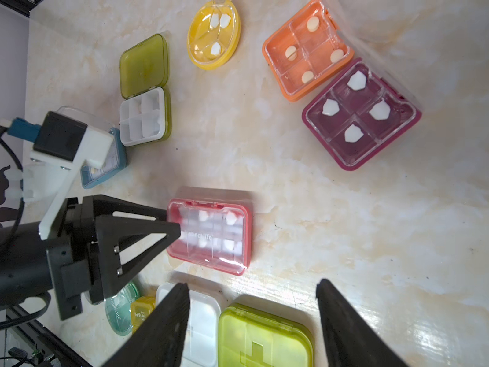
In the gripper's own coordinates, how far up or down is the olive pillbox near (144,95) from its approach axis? Up 5.6cm
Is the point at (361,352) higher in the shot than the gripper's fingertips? No
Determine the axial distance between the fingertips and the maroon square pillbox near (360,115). Roughly 11.9cm
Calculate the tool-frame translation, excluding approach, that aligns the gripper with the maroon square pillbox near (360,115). Right 9.0cm; up 5.5cm
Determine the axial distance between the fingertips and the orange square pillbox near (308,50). Roughly 16.7cm
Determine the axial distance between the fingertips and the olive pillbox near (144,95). Roughly 25.2cm
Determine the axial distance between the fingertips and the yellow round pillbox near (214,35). Roughly 23.5cm
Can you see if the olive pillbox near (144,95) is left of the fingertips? Yes
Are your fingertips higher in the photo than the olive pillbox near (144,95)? No
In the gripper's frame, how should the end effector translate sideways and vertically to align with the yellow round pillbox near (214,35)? Left 5.1cm; up 12.2cm
